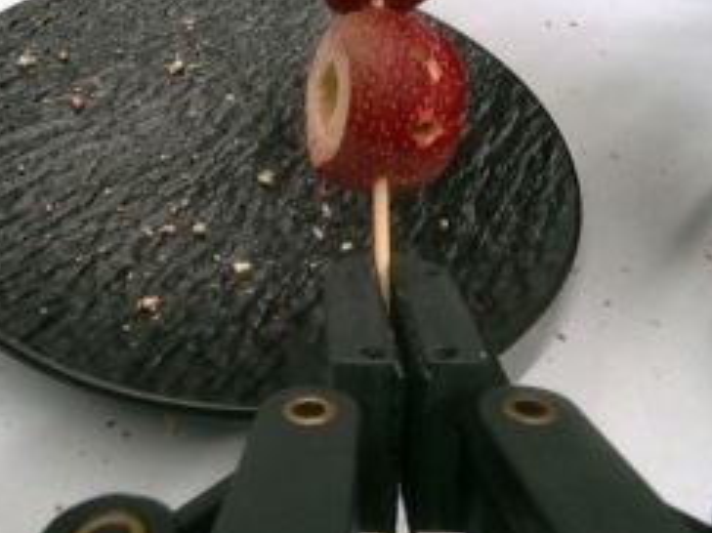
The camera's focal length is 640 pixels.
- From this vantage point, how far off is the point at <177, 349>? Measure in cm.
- 14.6 cm
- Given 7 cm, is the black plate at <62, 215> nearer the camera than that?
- no
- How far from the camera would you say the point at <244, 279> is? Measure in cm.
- 17.3 cm
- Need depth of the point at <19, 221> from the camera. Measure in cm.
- 16.6 cm
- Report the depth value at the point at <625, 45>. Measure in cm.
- 32.8 cm
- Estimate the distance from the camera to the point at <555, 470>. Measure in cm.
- 6.2 cm
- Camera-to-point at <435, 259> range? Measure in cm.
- 18.9 cm
